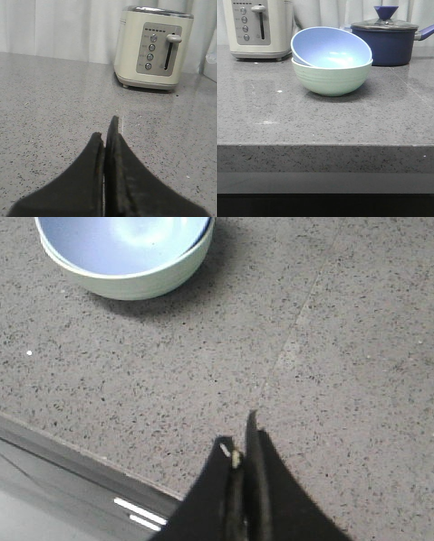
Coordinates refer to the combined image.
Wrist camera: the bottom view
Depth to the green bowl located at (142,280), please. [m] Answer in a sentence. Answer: The distance from the camera to the green bowl located at (142,280) is 0.312m.
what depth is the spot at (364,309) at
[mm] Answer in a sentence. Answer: The spot at (364,309) lies at roughly 347mm from the camera.
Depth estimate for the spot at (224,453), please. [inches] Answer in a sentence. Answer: The depth of the spot at (224,453) is 4.0in.
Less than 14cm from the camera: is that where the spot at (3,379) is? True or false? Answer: false
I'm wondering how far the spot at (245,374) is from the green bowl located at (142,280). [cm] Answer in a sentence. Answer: The direct distance between the green bowl located at (142,280) and the spot at (245,374) works out to 10.0cm.
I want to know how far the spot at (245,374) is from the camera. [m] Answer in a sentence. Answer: In camera coordinates, the spot at (245,374) has a depth of 0.325m.
